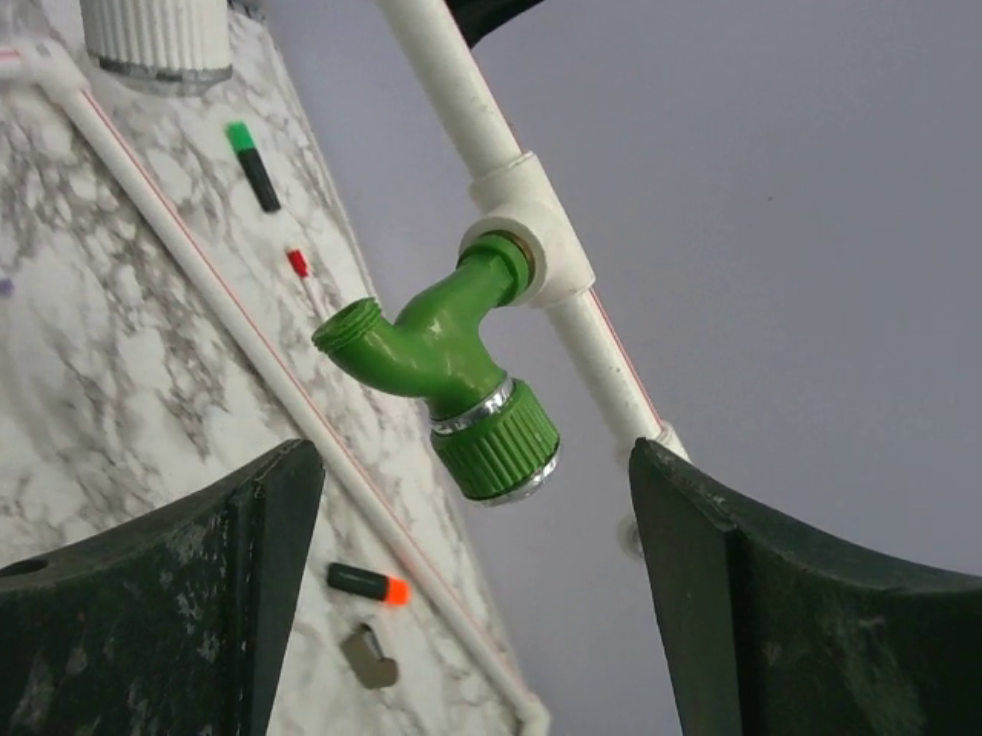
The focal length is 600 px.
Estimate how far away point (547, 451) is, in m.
0.188
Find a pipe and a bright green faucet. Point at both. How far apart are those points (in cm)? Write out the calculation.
Pipe: pixel (49, 68), depth ~ 48.5 cm
Bright green faucet: pixel (496, 440), depth ~ 18.1 cm
Offset across the image ~ 45.2 cm
Depth offset = 48.5 - 18.1 = 30.4 cm
Distance = sqrt(offset across the image**2 + depth offset**2) = sqrt(45.2**2 + 30.4**2) = 54.5 cm
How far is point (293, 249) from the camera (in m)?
0.711
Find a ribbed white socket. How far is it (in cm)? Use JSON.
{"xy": [164, 46], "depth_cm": 16.0}
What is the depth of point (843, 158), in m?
0.574
